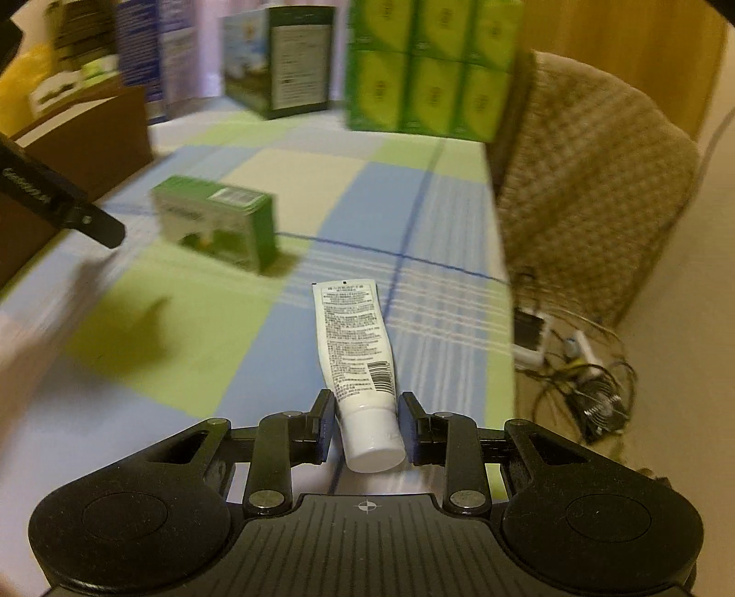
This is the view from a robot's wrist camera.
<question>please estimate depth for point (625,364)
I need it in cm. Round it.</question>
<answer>61 cm</answer>
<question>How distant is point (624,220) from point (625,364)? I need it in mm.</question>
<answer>323 mm</answer>
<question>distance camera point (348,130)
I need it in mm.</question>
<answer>464 mm</answer>
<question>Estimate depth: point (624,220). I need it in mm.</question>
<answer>529 mm</answer>
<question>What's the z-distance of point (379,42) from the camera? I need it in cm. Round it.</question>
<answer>36 cm</answer>
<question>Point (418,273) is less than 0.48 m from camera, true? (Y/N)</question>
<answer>Y</answer>
